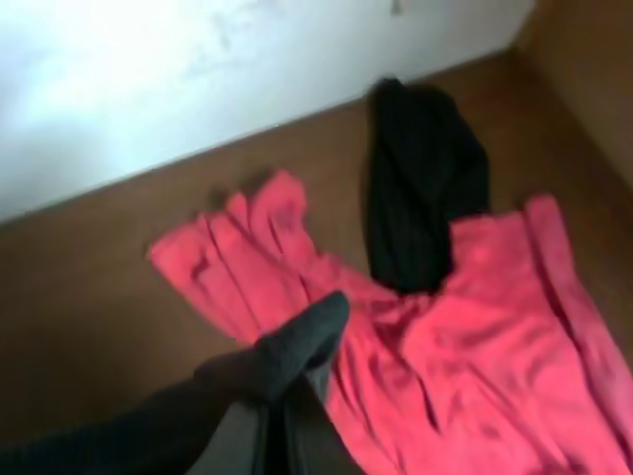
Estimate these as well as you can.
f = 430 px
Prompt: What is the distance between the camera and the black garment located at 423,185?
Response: It's about 514 millimetres away.

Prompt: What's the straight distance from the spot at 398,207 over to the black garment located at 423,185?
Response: Straight line: 39 millimetres.

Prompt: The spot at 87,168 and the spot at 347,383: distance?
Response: Approximately 381 millimetres.

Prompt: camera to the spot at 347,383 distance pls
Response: Somewhere near 436 millimetres.

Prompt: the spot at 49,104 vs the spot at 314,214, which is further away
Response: That would be the spot at 314,214.

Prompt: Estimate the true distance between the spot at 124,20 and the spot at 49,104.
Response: 115 millimetres or so.

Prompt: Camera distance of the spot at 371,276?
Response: About 498 millimetres from the camera.

